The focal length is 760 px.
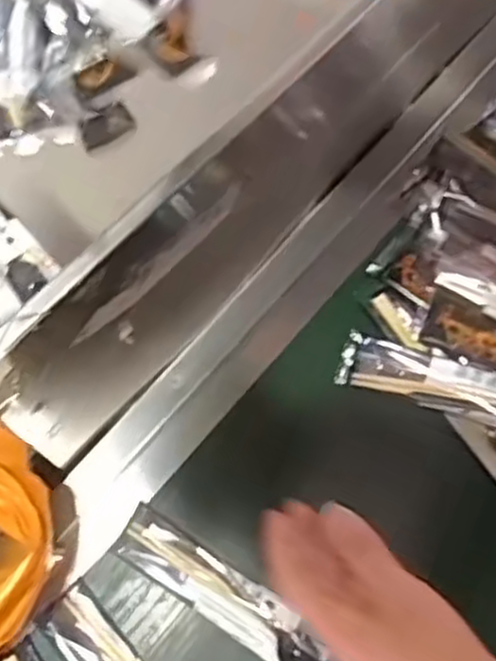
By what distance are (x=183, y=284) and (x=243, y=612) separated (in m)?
0.301

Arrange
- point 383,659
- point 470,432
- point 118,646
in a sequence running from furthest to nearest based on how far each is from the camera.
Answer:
point 470,432
point 118,646
point 383,659

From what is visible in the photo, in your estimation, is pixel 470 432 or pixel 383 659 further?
pixel 470 432

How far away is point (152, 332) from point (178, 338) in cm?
2.6

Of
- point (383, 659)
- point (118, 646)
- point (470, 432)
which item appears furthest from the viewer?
point (470, 432)

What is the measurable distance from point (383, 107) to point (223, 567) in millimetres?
508

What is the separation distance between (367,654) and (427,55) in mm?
646

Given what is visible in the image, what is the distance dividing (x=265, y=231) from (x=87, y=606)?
386 millimetres

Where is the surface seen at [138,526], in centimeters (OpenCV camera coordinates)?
(-9.4, 16.5, 64.9)

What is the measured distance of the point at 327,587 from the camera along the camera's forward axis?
429 millimetres

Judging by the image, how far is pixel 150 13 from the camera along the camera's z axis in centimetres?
34.8

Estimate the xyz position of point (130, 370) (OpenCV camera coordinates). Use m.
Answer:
(-0.111, 0.037, 0.708)

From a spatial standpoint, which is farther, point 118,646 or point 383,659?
point 118,646

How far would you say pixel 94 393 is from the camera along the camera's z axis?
27.19 inches

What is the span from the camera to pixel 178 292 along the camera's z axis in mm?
743

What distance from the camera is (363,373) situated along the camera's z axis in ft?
2.338

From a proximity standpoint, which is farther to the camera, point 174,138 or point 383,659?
point 174,138

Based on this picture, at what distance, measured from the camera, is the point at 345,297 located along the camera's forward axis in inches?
29.14

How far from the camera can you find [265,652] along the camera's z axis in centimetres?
63.5

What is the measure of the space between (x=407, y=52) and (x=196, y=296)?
35.7 cm

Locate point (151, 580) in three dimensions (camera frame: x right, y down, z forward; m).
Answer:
(-0.082, 0.208, 0.645)

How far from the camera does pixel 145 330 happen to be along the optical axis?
72.2 cm

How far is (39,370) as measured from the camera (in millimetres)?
672
